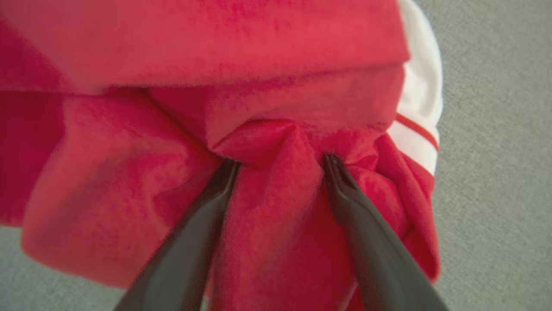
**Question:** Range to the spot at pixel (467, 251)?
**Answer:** About 11.7cm from the camera.

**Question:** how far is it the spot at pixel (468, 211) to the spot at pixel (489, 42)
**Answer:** That's roughly 11.3cm.

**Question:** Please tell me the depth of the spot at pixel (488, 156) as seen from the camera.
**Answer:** The depth is 12.3cm.

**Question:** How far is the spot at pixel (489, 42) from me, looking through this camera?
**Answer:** It's roughly 13.2cm from the lens.

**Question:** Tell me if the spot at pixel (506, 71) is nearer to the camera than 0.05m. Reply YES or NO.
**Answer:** NO

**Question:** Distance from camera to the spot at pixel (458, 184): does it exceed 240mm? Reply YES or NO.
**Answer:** NO

